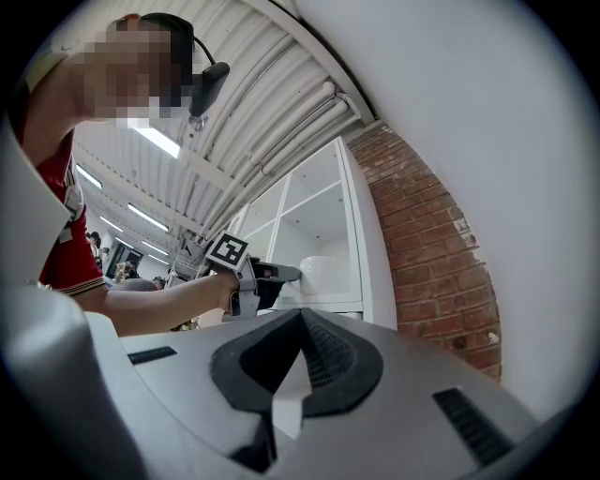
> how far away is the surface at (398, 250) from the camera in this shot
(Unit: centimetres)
In camera coordinates, the surface at (398, 250) has a depth of 46.0cm.
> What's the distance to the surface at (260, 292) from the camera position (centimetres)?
The estimated depth of the surface at (260, 292) from the camera is 28.9cm.
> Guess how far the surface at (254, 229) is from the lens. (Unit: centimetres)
The range from the camera to the surface at (254, 229) is 92.8cm.
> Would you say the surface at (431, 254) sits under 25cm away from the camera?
no
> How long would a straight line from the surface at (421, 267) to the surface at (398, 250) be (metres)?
The distance separating the surface at (421, 267) and the surface at (398, 250) is roughly 0.102m.
